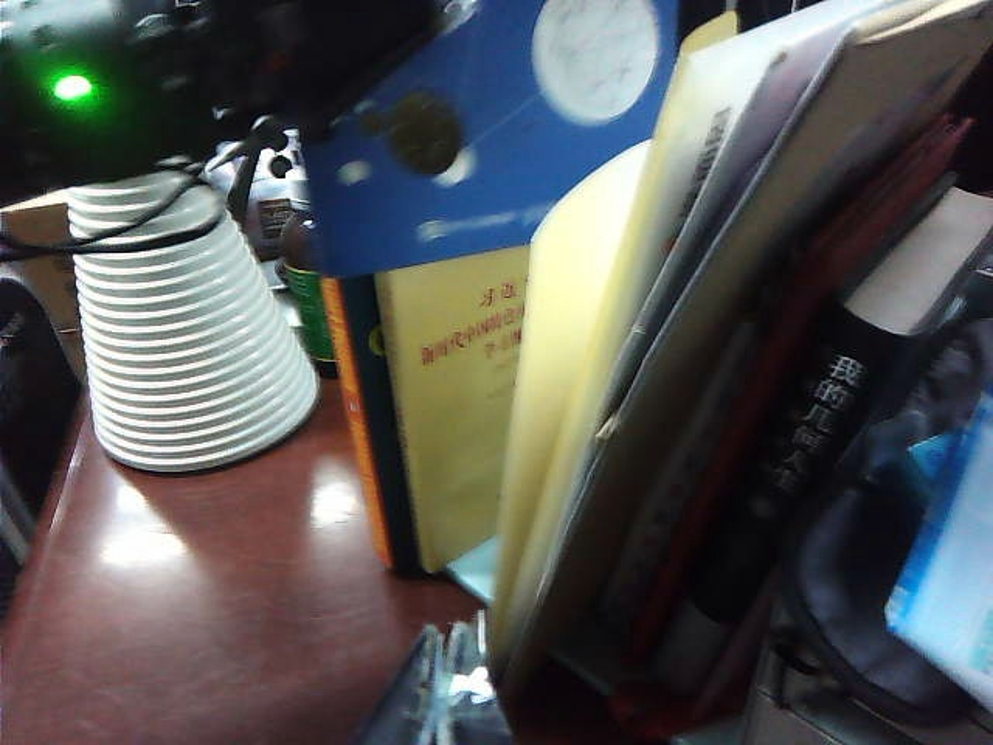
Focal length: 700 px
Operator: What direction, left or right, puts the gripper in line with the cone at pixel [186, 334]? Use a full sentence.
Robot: With the gripper as reference, the cone at pixel [186, 334] sits to the left.
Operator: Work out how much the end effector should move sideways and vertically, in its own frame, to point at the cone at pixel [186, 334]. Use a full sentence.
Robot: In the gripper frame, pointing the fingers straight at the cone at pixel [186, 334] calls for a shift of 22 centimetres left and 15 centimetres down.
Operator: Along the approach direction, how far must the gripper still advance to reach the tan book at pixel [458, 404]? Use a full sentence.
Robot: To be level with the tan book at pixel [458, 404], the gripper must still advance 26 centimetres.
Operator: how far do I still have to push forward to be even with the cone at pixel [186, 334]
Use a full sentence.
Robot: Only counting the approach direction, the cone at pixel [186, 334] is forward of the fingertip plane by 36 centimetres.
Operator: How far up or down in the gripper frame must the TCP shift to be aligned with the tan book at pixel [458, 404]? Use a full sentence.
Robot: For the arm to point straight at the tan book at pixel [458, 404], its up/down shift in the gripper's frame is 14 centimetres down.
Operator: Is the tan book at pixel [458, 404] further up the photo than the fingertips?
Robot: Yes.
